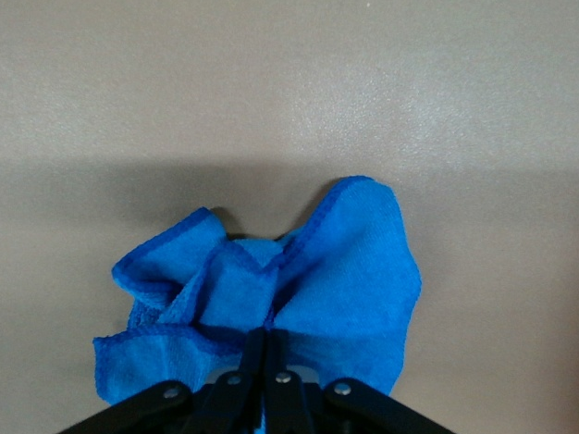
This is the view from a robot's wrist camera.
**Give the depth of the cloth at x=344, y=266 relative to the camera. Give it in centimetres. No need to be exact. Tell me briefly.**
From the viewpoint of this photo, the cloth at x=344, y=266 is 15 centimetres away.

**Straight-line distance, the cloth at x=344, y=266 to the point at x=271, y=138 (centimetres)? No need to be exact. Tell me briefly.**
Straight-line distance, the cloth at x=344, y=266 to the point at x=271, y=138: 7 centimetres.

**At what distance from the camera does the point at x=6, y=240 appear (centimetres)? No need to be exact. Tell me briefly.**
The camera sees the point at x=6, y=240 at a depth of 17 centimetres.

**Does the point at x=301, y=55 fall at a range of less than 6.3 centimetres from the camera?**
No

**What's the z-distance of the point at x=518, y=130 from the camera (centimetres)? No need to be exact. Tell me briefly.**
The distance between the lens and the point at x=518, y=130 is 16 centimetres.

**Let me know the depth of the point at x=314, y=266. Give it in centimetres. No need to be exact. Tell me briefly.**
The distance between the lens and the point at x=314, y=266 is 15 centimetres.

